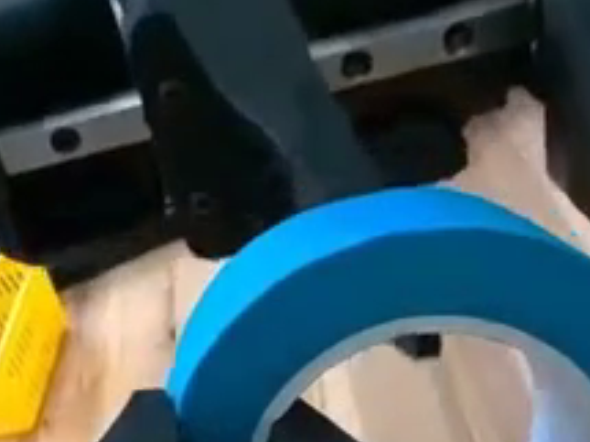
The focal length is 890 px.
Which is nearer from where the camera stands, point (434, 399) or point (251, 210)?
point (251, 210)

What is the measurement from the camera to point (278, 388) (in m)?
0.092

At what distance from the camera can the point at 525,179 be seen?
18.98 inches

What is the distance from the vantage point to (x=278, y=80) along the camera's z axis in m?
0.151

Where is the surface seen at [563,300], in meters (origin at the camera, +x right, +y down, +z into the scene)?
(0.026, 0.008, 0.094)

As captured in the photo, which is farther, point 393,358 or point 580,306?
point 393,358

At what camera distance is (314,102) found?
0.147 meters

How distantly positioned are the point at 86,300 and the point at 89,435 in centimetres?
12.2

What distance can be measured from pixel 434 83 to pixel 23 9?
0.085 metres

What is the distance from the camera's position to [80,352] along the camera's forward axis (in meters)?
0.528

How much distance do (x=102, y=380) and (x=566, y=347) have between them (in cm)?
43.4

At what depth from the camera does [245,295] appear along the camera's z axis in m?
0.093

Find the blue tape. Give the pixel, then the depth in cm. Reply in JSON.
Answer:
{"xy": [434, 388], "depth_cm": 40.3}

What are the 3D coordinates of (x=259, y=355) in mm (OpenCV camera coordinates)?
(-4, 14, 91)

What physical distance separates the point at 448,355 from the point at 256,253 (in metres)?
0.328

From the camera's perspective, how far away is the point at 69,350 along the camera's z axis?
0.534 m

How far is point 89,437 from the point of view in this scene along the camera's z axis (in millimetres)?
467
